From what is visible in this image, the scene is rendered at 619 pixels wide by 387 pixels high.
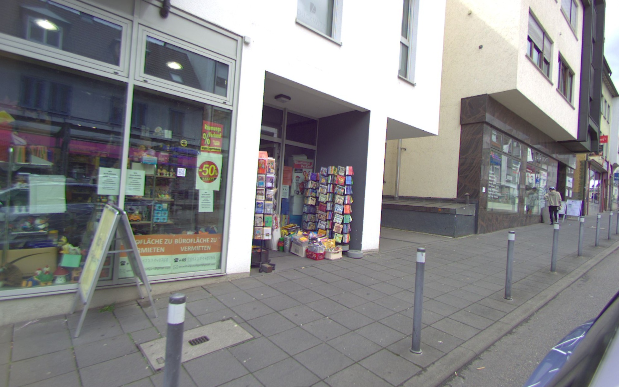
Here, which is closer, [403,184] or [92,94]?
[92,94]

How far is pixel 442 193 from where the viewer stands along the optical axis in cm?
1130

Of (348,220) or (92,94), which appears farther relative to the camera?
(348,220)

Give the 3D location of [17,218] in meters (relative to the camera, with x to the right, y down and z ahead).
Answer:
(-5.49, 0.52, 6.09)

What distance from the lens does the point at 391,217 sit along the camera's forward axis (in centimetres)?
1115

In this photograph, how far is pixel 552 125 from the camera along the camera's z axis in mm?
13684

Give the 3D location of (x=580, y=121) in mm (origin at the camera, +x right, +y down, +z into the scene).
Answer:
(12991, -3118, 15128)

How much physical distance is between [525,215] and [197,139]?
44.8ft

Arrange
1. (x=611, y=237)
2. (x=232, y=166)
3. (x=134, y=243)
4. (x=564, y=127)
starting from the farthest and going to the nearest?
(x=564, y=127) → (x=611, y=237) → (x=134, y=243) → (x=232, y=166)

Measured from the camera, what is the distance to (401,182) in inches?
495

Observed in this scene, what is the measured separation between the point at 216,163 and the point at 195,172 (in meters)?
0.30

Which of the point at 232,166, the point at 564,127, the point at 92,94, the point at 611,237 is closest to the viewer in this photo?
the point at 92,94

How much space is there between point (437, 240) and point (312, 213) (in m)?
3.71

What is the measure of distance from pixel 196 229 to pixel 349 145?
12.6 feet

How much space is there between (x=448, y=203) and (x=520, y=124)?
16.1 ft

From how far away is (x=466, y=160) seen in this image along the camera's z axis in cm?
1062

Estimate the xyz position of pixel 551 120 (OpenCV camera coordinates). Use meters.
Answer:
(9.99, -2.69, 12.99)

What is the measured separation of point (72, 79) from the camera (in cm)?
337

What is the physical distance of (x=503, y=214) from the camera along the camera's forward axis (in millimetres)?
11509

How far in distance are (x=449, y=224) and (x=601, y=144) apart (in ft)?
63.1

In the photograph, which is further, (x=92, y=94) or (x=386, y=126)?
(x=386, y=126)

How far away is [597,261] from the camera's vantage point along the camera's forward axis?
696cm

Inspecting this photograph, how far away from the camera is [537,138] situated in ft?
44.6
